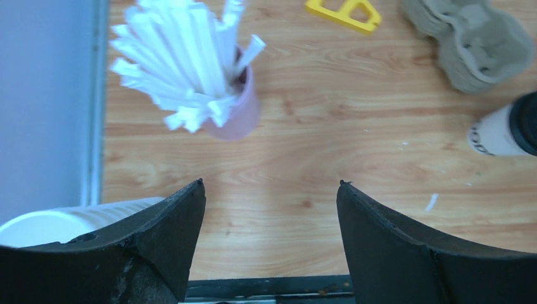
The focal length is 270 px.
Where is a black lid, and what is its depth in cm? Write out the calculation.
Position in the image: (522, 117)
Edges: (523, 95), (523, 149)
Span in the image = 149 - 95 = 54 px
Physical span ≈ 7.2 cm
Distance from the camera = focal length · physical span / span in the image = 270 · 7.2 / 54 = 36.0 cm
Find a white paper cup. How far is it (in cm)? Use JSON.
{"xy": [26, 229], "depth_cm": 20.0}
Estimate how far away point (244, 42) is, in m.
0.492
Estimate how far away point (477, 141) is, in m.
0.441
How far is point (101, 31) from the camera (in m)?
0.522
